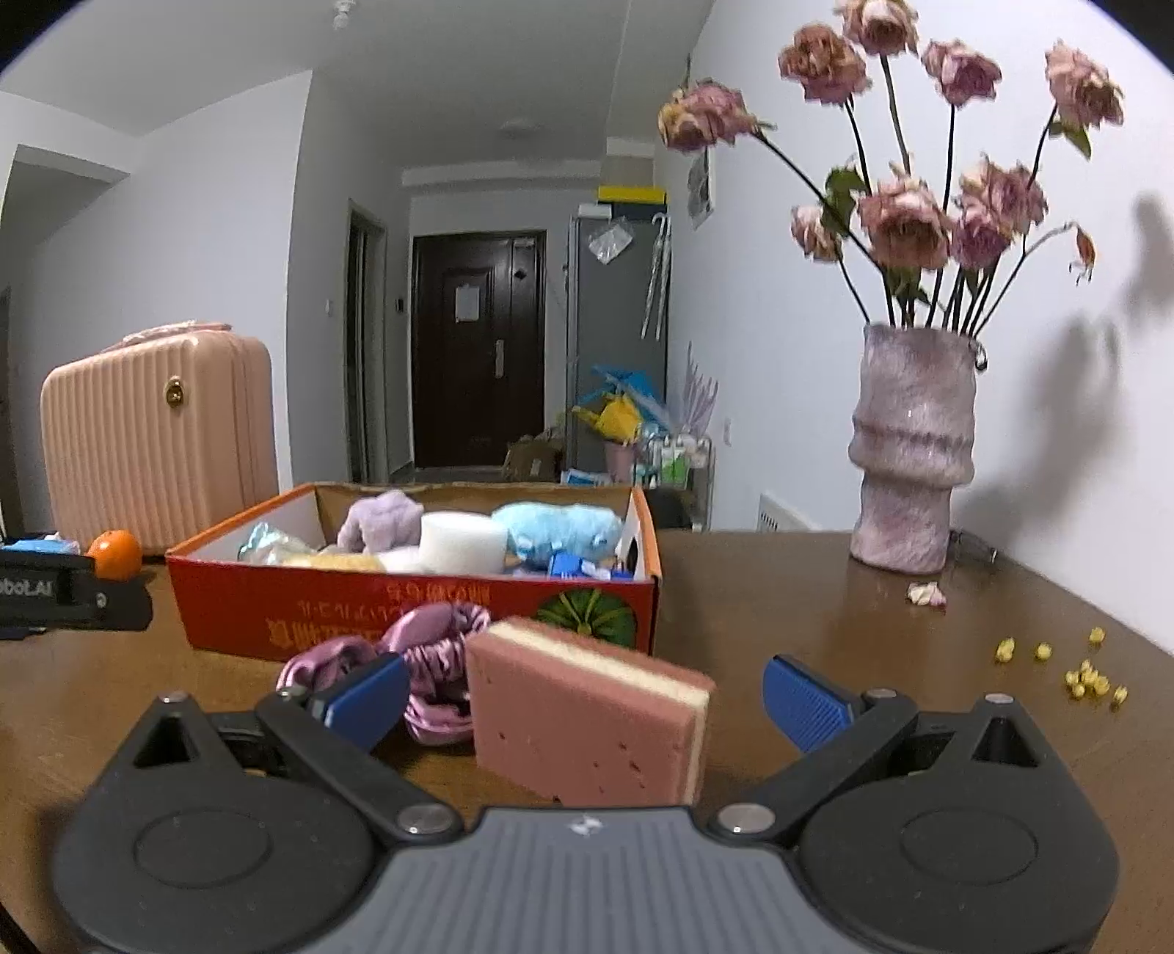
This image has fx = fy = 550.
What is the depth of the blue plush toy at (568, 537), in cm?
37.0
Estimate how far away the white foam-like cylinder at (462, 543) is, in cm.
36.9
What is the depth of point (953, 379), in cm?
41.0
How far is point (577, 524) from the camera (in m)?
0.363
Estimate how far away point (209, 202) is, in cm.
205.0
